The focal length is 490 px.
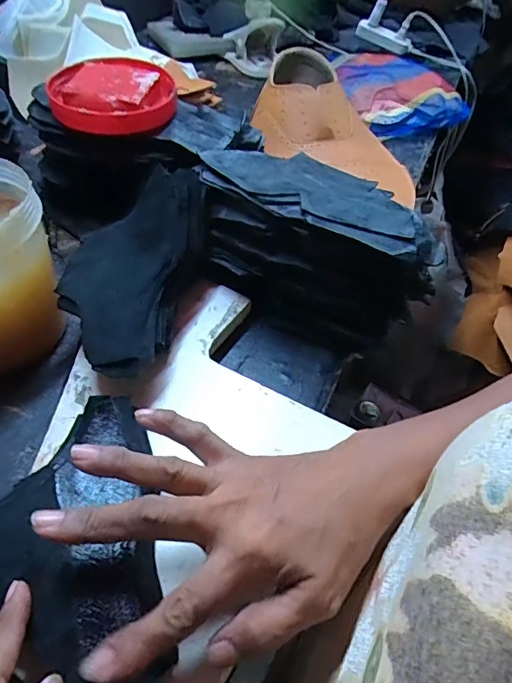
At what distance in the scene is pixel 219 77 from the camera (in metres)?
0.82

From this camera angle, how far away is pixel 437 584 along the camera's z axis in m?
0.17

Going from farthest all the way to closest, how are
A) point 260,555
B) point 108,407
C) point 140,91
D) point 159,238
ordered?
point 140,91, point 159,238, point 108,407, point 260,555

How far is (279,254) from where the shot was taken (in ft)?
1.29

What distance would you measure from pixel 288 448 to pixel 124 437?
0.11 m

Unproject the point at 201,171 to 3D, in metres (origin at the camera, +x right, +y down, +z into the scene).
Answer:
(-0.047, -0.147, 0.424)

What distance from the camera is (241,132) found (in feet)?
1.61

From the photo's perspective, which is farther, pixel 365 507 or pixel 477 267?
pixel 477 267

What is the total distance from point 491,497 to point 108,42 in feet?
2.71

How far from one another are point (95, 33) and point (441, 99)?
20.29 inches

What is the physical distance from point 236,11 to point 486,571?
3.151 feet

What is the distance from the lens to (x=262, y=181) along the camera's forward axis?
41.3cm

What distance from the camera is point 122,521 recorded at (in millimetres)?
228

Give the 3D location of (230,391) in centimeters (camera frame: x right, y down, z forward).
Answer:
(-1.9, 3.7, 36.5)

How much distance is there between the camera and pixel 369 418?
1019mm

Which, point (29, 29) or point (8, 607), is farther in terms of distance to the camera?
point (29, 29)

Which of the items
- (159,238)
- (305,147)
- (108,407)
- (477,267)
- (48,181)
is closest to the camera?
(108,407)

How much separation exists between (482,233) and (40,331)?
3.061ft

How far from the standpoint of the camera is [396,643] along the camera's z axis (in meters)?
0.18

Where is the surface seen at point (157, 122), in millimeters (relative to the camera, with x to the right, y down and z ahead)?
(-91, -203, 456)

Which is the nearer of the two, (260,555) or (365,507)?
(260,555)

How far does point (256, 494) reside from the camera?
0.828 ft

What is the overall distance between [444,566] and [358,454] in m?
0.10
